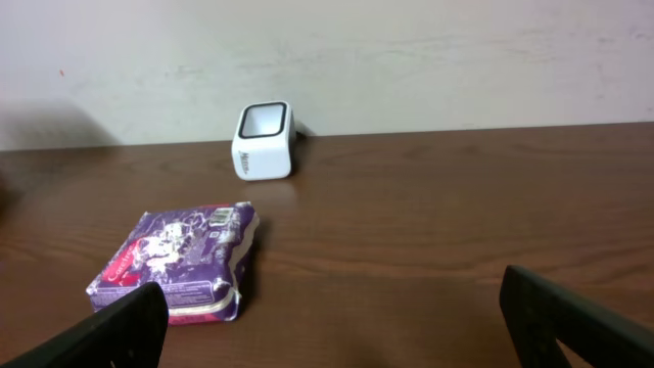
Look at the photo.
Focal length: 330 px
Pulling a blind down over this picture from the top, which disappears first: the purple pack or the white barcode scanner?
The white barcode scanner.
If you set aside whichever of the purple pack and the white barcode scanner is farther from the camera, is the white barcode scanner what remains?
No.
Which of the white barcode scanner or the purple pack survives longer if the picture is cropped downward from its top?
The purple pack.
